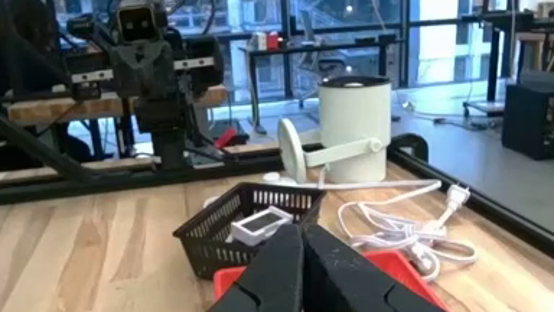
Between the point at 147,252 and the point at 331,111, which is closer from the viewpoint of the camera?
the point at 147,252

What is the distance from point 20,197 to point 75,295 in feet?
1.057

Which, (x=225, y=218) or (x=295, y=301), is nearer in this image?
(x=295, y=301)

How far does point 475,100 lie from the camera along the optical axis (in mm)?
4522

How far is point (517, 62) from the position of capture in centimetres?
396.1

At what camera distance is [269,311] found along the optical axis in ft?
0.215

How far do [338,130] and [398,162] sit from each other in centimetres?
15.6

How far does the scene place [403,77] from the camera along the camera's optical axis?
509.6 centimetres

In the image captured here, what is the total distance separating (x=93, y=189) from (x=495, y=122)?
12.945 ft

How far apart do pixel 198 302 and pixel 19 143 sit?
1.395 ft

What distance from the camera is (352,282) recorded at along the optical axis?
0.075 meters

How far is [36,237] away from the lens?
57.6 centimetres

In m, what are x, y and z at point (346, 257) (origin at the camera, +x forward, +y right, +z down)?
(0.085, 0.013, 0.019)

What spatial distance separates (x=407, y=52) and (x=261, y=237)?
4.903 metres

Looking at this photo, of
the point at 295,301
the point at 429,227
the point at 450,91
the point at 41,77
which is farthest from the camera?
the point at 450,91

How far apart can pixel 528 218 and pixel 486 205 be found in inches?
1.99

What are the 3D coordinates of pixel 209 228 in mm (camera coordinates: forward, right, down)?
(514, -74, 80)

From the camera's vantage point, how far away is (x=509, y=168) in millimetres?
3097

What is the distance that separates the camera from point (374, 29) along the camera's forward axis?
4933 millimetres

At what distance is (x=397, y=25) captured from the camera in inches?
196.62

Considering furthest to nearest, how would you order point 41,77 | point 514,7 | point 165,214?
point 514,7
point 41,77
point 165,214

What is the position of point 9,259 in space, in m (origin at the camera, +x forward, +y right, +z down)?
(0.525, -0.309, 0.119)

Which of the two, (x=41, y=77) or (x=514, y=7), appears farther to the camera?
(x=514, y=7)
